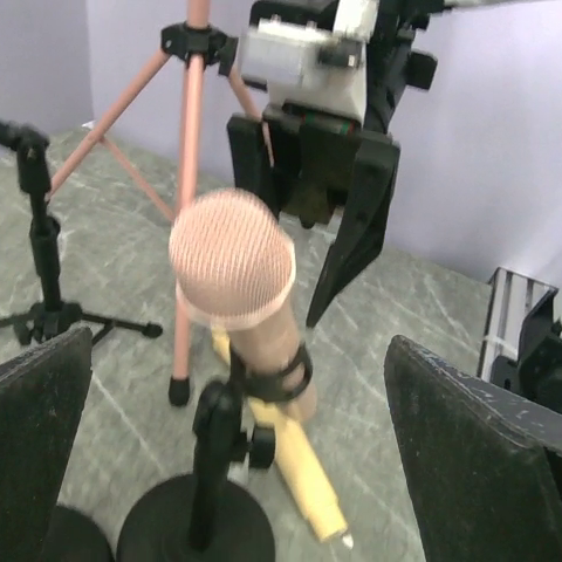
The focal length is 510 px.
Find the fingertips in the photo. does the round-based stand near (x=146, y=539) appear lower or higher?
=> Lower.
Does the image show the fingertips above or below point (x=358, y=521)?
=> Above.
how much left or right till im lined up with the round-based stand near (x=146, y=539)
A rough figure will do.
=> Left: 7 centimetres.
